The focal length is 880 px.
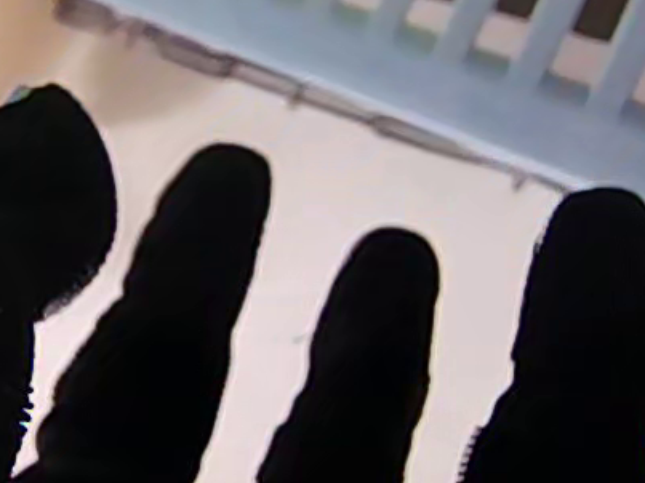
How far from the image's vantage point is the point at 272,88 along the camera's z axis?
48.5cm

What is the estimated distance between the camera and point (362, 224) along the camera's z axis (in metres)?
0.444

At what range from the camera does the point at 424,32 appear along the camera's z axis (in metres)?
0.237

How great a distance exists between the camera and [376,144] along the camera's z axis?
17.78 inches

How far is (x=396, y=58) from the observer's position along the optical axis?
23.5cm

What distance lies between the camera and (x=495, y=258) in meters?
0.415

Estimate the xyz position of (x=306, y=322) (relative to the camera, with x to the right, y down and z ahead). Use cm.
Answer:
(-1.0, 3.9, 44.3)

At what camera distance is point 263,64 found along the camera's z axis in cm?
24.9

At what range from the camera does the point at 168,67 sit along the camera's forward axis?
518 millimetres

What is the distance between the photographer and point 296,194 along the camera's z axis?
1.521 feet

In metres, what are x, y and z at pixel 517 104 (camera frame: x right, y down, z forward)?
(0.048, -0.035, 0.223)
